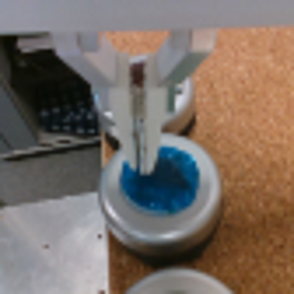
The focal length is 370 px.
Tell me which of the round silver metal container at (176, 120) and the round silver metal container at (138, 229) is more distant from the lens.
The round silver metal container at (176, 120).
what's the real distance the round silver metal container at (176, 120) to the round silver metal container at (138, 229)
~8.1 centimeters.
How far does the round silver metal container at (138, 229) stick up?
~4.2 centimeters.
